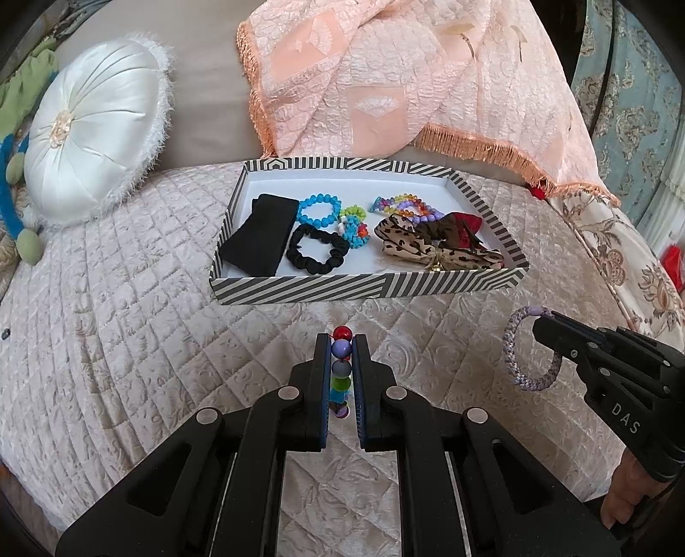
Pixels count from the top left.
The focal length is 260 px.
The bed at x=129, y=309 appears at a camera distance of 20.5 cm.
Of the two, the surface at x=261, y=136 and the striped box at x=368, y=289, the one nearest the camera is the striped box at x=368, y=289.
The range from the camera to the surface at x=165, y=297 is 22.2 cm.
In this photo, of the surface at x=460, y=423 and the surface at x=394, y=136, the more distant one is the surface at x=394, y=136.
The distance between the lens and the surface at x=310, y=215 is 31.0 cm.
The distance from the camera to the surface at x=465, y=330 is 22.4 cm.
The surface at x=273, y=300 sits 22.2 cm from the camera.
Going straight from the striped box at x=368, y=289 to the bed at x=129, y=309 covers 24.1 cm.
